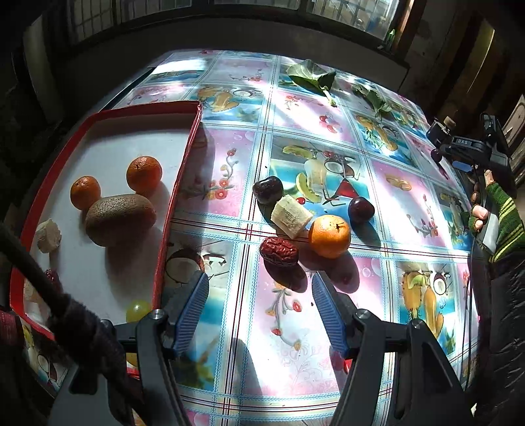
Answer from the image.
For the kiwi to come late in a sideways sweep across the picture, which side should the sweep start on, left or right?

right

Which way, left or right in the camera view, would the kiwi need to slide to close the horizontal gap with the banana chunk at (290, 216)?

right

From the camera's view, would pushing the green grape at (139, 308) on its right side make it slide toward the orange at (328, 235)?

no

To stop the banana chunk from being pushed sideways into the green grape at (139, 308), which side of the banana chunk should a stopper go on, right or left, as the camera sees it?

left

